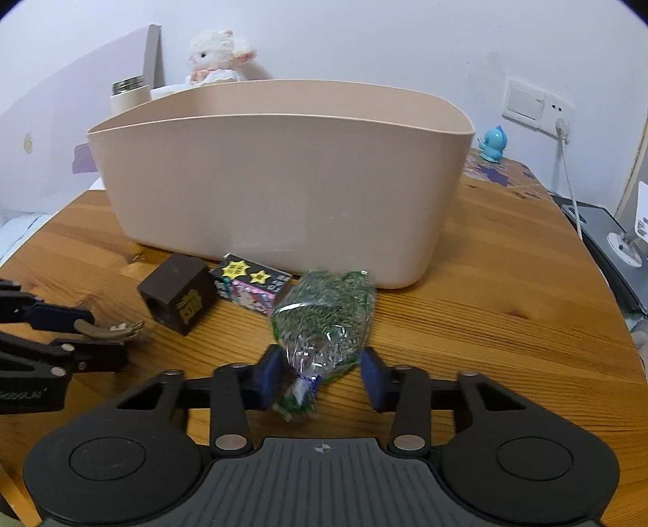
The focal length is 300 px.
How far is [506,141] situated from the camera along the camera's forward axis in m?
0.428

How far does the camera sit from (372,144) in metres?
0.129

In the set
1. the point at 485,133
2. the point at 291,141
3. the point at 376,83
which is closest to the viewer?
the point at 291,141

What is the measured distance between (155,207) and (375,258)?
0.159 metres

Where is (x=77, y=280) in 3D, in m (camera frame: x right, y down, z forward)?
(-0.230, -0.005, 0.212)

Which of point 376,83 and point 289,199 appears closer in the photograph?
point 289,199

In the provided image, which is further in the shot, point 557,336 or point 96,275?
point 96,275

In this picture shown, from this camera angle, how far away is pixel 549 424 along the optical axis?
0.173 feet

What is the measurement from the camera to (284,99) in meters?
0.295

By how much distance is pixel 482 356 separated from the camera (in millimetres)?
173

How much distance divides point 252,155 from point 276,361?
0.338 ft

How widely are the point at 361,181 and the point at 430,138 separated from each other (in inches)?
1.62

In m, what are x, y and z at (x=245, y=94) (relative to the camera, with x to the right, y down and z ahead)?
(-0.093, -0.225, 0.296)

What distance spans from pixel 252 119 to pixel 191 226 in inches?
3.80

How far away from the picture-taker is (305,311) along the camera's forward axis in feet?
0.472

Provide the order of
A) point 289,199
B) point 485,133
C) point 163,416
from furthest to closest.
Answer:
point 485,133
point 289,199
point 163,416

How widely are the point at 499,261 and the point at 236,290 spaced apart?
228 mm

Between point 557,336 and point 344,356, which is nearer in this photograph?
point 344,356

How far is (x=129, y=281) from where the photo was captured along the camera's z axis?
21.2cm

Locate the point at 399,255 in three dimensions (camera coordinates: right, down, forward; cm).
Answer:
(4.5, -1.8, 17.7)

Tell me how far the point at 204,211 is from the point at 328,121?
102 millimetres

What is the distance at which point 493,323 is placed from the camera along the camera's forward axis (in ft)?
0.634

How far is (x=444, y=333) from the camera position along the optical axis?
7.37 inches
